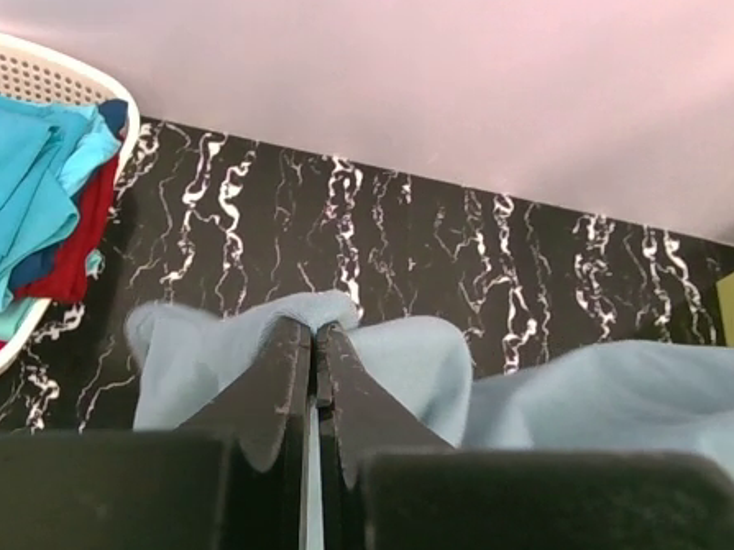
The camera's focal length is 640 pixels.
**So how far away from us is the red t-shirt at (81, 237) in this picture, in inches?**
20.5 inches

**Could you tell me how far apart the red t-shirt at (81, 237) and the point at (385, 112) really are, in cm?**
35.7 centimetres

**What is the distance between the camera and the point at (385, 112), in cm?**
71.5 centimetres

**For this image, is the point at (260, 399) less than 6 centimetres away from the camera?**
nope

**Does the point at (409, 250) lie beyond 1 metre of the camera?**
nope

